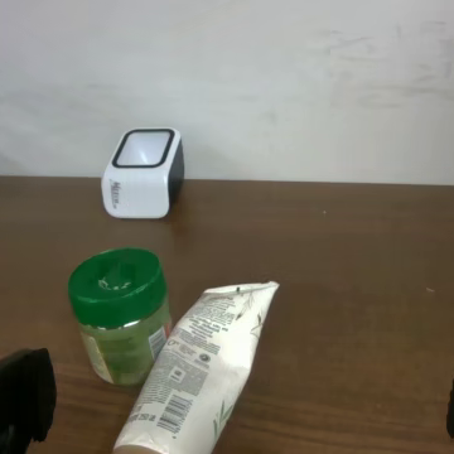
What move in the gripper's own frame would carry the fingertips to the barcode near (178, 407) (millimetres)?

Left 40 millimeters, down 125 millimeters, forward 100 millimeters.

